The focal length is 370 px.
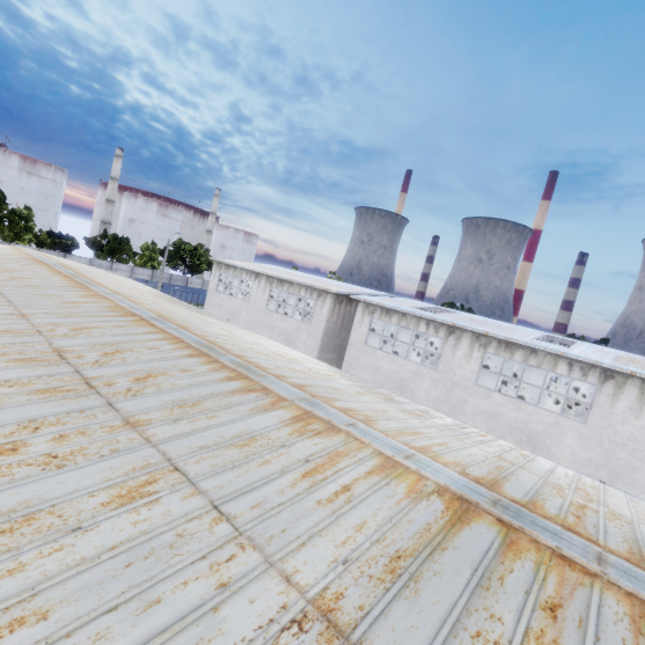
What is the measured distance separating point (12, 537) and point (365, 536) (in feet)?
12.7

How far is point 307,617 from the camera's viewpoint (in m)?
3.58

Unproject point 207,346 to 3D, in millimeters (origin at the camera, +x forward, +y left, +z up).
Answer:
(11265, 3443, -740)

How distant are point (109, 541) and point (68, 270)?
20151 mm

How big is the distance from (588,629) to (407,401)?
9.54m

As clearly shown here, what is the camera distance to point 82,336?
10.2 m

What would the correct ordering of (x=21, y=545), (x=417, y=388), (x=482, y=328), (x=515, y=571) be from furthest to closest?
(x=417, y=388), (x=482, y=328), (x=515, y=571), (x=21, y=545)

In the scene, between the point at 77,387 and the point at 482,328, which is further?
the point at 482,328

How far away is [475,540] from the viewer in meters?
4.97

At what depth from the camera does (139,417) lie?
664 cm

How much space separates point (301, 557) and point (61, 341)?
8.65m

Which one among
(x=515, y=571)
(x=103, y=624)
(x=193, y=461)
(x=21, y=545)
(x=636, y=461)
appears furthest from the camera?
(x=636, y=461)

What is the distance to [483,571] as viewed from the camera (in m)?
4.47

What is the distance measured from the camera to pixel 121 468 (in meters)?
5.25

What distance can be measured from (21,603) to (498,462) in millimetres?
8610

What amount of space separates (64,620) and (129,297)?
15.7 metres

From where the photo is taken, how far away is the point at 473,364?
21697 mm

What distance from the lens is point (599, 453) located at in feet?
57.9

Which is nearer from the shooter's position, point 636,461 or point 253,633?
point 253,633

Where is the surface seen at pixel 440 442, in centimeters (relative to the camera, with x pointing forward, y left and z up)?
(865, -278, -283)

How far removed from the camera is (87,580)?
11.8 feet

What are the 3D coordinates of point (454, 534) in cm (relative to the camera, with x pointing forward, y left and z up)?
(501, -180, -288)
